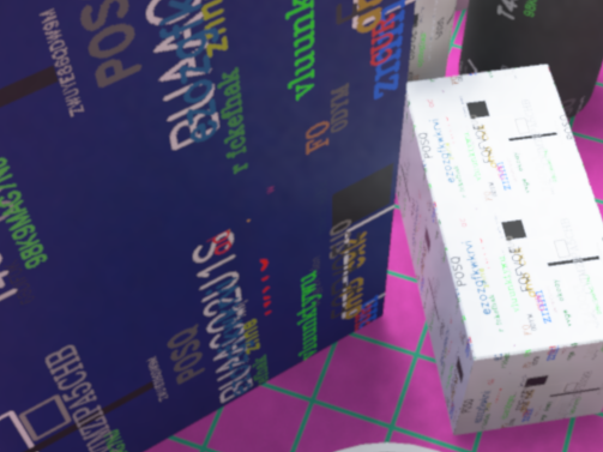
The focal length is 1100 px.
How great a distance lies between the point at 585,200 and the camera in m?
0.42

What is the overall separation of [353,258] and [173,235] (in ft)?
0.33

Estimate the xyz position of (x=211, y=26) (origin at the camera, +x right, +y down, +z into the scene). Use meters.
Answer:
(-0.022, -0.049, 0.270)

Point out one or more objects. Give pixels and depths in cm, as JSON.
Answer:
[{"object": "box", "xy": [510, 252], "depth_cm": 40.5}]

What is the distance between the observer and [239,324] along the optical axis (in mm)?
402

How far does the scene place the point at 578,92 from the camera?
0.51 metres

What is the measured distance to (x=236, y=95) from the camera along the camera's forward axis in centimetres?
29.7

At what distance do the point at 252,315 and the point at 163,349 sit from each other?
0.120 ft

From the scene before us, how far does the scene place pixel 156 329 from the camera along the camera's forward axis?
1.215ft

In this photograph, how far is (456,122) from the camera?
437mm

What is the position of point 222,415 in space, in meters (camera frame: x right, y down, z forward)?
(-0.032, 0.077, 0.450)

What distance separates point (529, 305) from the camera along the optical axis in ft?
1.29

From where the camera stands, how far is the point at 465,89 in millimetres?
446
